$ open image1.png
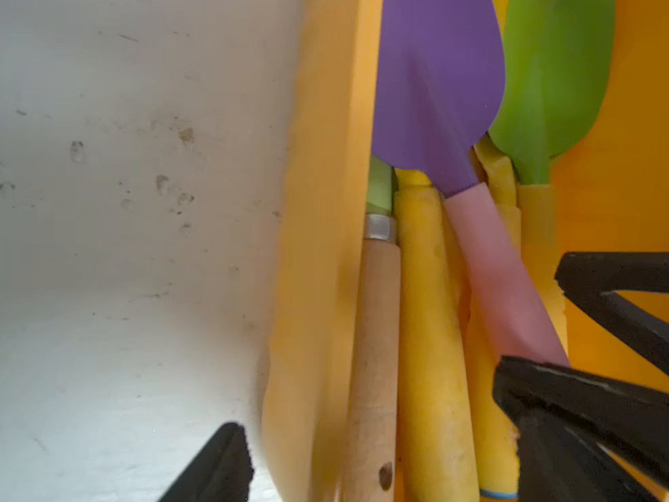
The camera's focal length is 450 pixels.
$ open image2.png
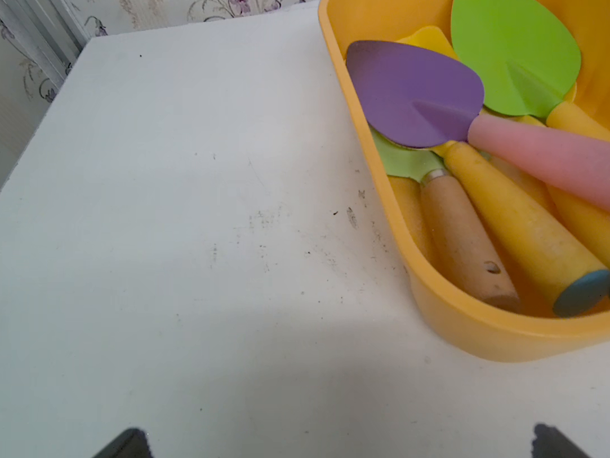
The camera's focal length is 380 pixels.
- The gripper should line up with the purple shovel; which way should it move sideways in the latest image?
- Right.
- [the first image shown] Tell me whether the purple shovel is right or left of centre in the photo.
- Right.
